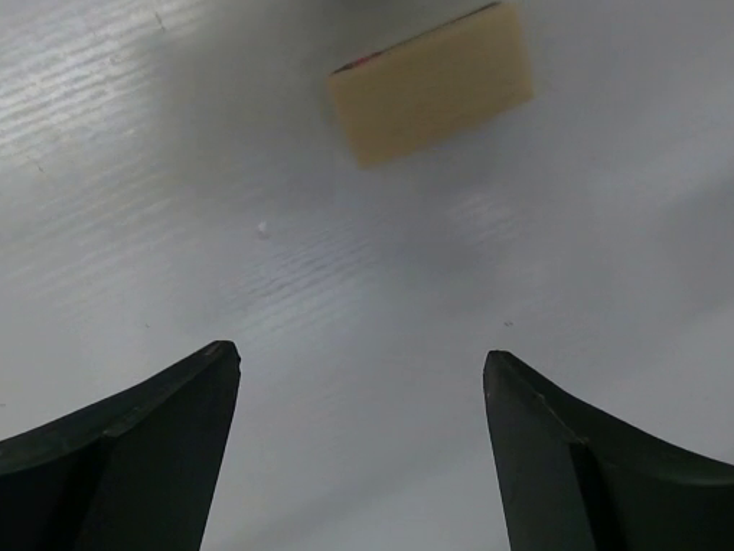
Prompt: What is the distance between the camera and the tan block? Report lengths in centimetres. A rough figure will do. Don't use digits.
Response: seventeen centimetres

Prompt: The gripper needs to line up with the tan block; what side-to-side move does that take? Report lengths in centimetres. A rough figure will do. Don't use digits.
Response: two centimetres to the right

